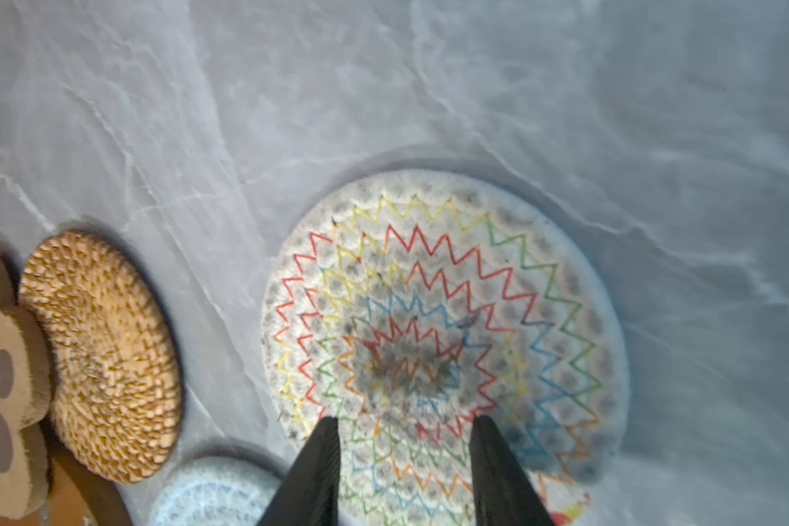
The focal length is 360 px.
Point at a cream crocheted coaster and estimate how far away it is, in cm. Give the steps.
Pixel: (444, 318)
Opposite edges: (408, 168), (472, 497)
Apparent size = sqrt((472 - 408)^2 + (497 - 168)^2) = 335 px
Physical size: about 8.8 cm
Depth = focal length * physical size / apparent size = 360 * 8.8 / 335 = 9.5 cm
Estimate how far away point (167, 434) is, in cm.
14.6
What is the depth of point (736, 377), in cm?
7.9
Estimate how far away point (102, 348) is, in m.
0.156
